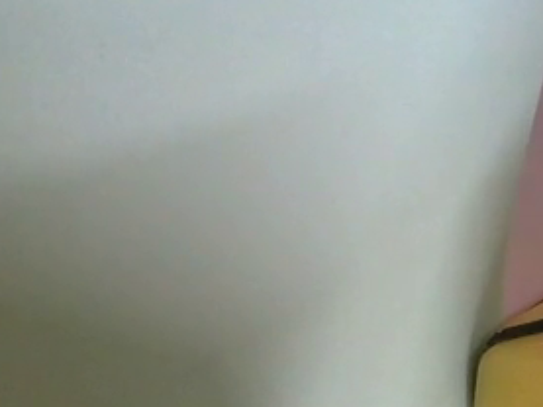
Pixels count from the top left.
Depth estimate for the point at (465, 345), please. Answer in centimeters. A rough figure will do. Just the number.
12
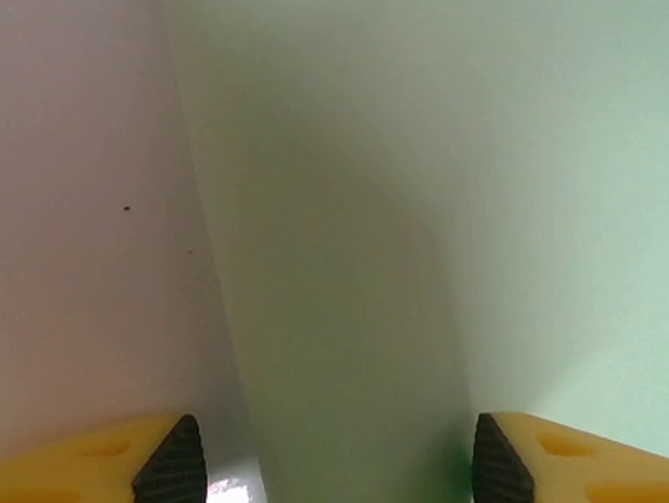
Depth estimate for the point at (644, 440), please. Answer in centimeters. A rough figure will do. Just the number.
13
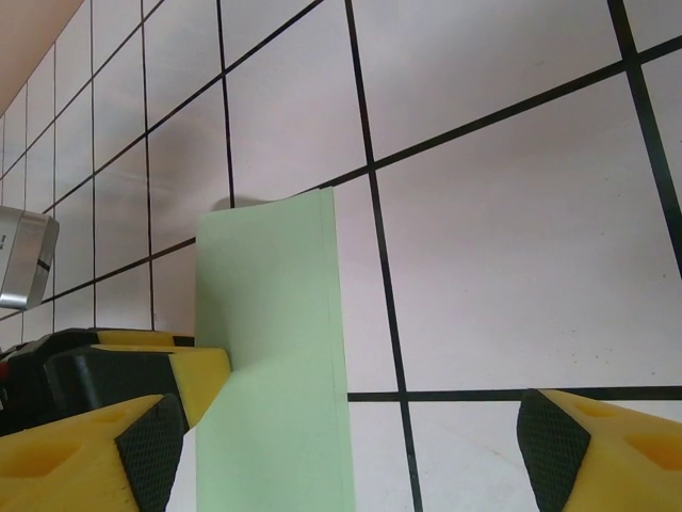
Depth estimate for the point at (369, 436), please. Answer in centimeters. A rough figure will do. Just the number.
18
